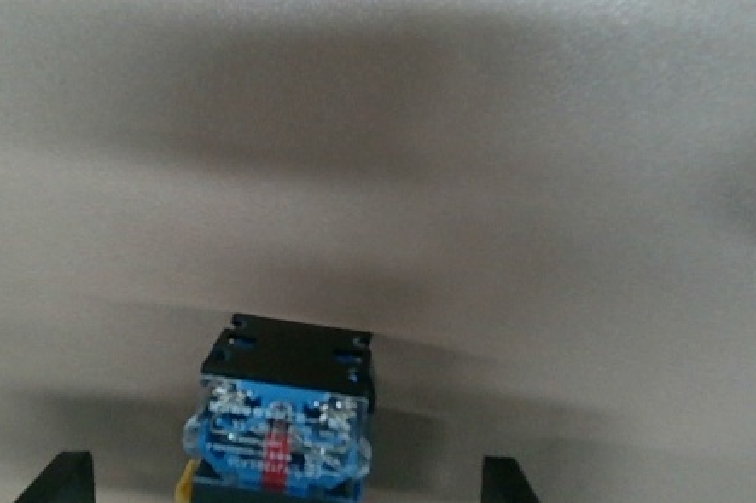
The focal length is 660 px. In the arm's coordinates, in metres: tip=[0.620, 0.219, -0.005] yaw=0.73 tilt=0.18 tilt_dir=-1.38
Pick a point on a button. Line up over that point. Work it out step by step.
Button: pixel (280, 476)
Where the gripper would land: (293, 471)
Offset right in the picture ≈ 0.002 m
Offset up in the picture ≈ 0.022 m
Picture right, in the arm's axes = (cos(yaw), sin(yaw)) = (cos(0.73), sin(0.73)) = (0.745, 0.667)
Picture up, in the arm's axes = (-sin(yaw), cos(yaw)) = (-0.667, 0.745)
Move = offset right · picture right + offset up · picture up = 0.002 · (0.745, 0.667) + 0.022 · (-0.667, 0.745) = (-0.013, 0.018) m
Goal = tip + move = (0.620, 0.219) + (-0.013, 0.018) = (0.607, 0.237) m
Distance to move = √((-0.013)² + 0.018²) = 0.022 m
Already lined up (within 0.02 m)? 0.022 ≥ 0.02, so no
